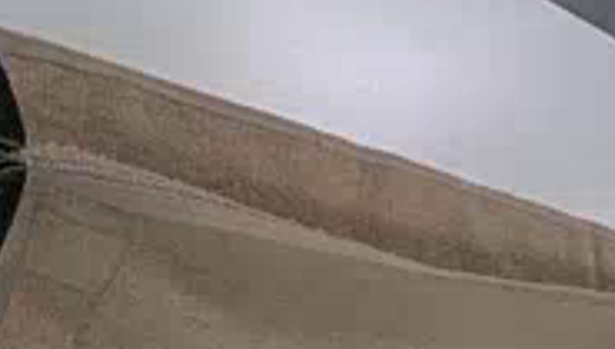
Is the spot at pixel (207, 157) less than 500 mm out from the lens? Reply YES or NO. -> YES
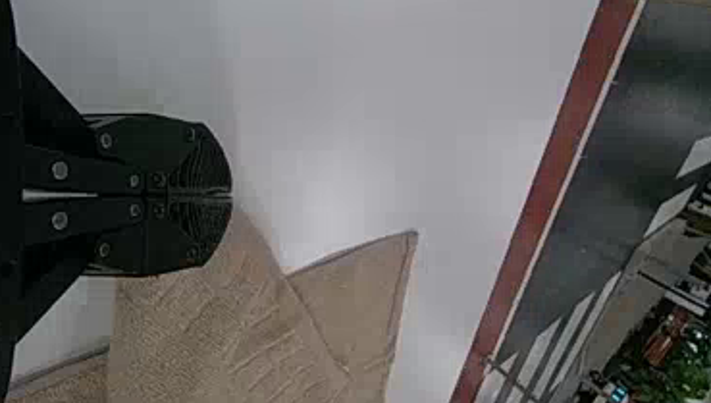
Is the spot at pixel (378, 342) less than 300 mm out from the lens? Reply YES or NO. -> NO
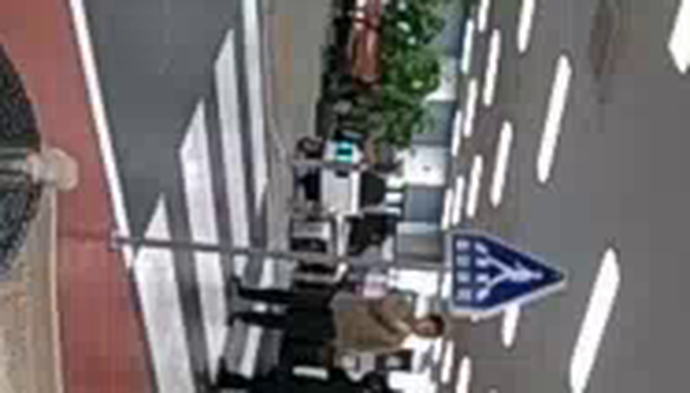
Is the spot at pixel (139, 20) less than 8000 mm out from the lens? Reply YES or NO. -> YES
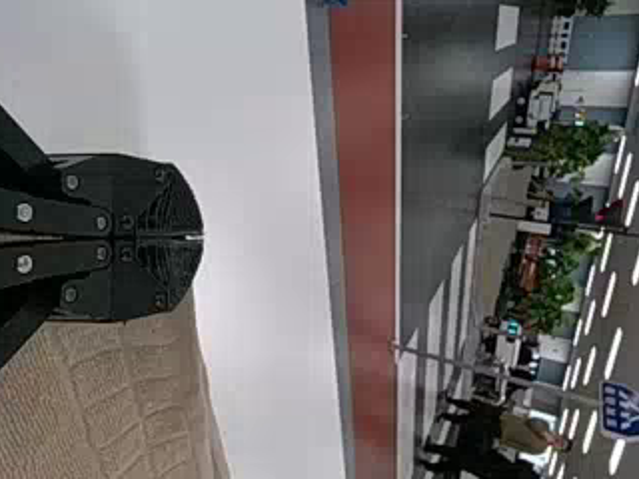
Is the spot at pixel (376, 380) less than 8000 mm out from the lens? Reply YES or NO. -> YES
